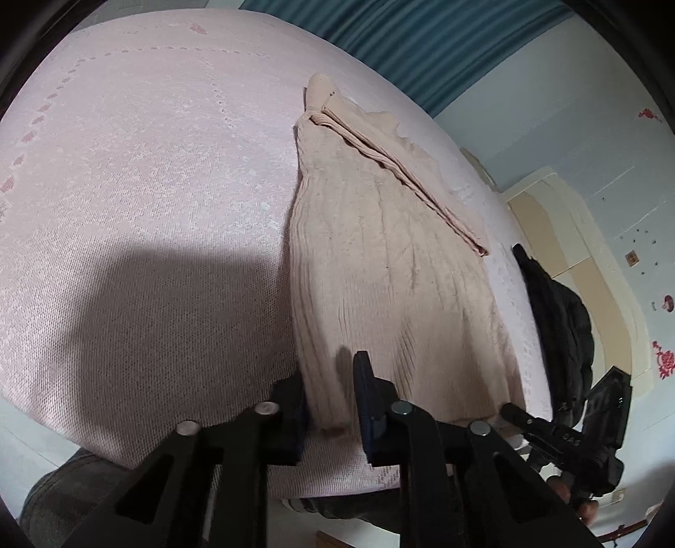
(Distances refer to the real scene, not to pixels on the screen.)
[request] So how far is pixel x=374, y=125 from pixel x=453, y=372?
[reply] approximately 36.0 cm
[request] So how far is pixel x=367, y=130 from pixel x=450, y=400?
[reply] approximately 32.2 cm
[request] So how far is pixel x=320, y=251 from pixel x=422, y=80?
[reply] approximately 226.2 cm
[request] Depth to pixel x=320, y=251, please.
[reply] approximately 15.3 cm
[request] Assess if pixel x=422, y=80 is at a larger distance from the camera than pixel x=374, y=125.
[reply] yep
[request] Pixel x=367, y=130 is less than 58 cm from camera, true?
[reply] yep
